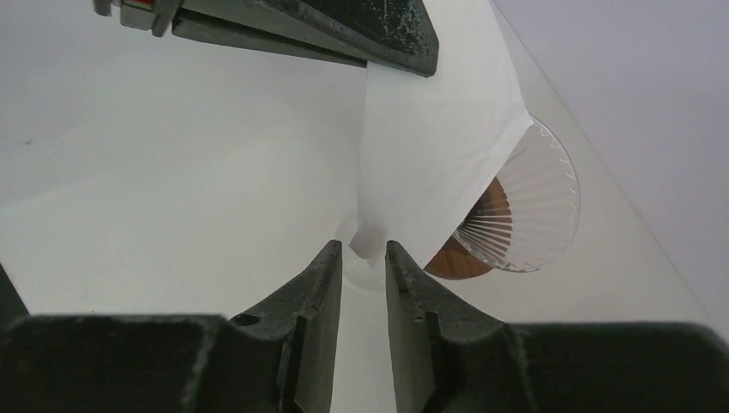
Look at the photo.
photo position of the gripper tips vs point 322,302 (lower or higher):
higher
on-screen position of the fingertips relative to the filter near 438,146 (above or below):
below
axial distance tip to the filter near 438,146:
3.0 cm
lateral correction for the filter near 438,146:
right
